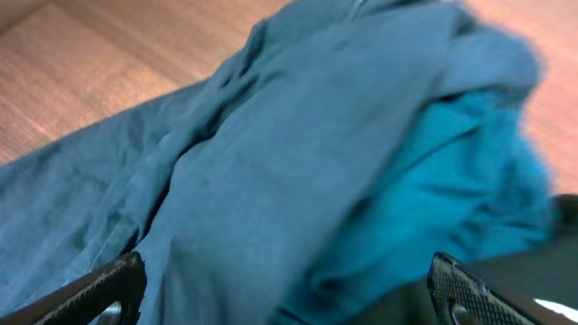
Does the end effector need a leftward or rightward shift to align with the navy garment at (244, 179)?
Left.

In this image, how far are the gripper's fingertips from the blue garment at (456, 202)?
9.9 centimetres.

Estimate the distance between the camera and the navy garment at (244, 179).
15.0 centimetres.

